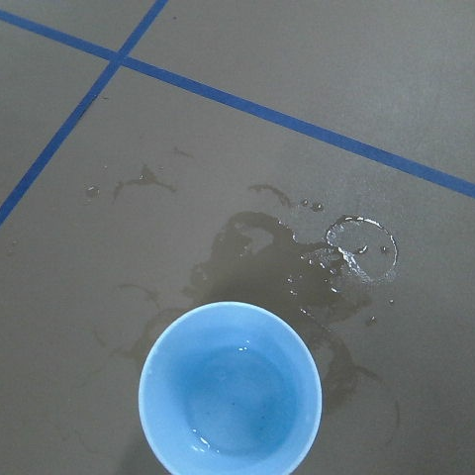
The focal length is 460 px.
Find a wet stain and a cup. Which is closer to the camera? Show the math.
Wet stain: pixel (146, 178), depth ≈ 33.0 cm
Cup: pixel (230, 388), depth ≈ 26.3 cm
Comparison: 26.3 < 33.0
Closer to the camera: cup
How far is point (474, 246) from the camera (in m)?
0.288
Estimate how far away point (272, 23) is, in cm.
37.0
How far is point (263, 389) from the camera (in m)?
0.260
